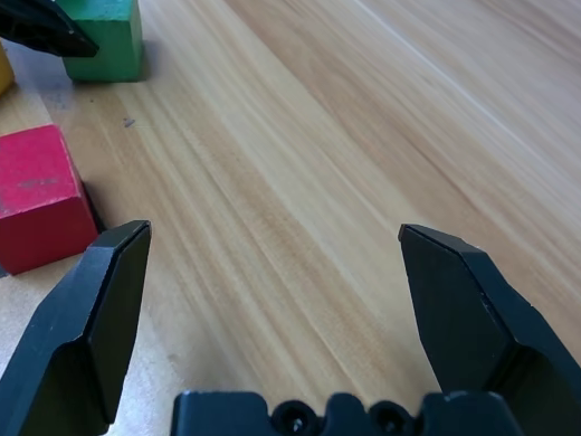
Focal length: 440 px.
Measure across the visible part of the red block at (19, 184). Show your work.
True size: about 5.4 cm
Endpoints: (4, 135), (44, 264)
Size in the image = sqrt((44 - 4)^2 + (264 - 135)^2) = 135 px
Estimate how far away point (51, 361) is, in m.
0.075
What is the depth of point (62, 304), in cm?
8.5
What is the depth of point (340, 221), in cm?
20.8
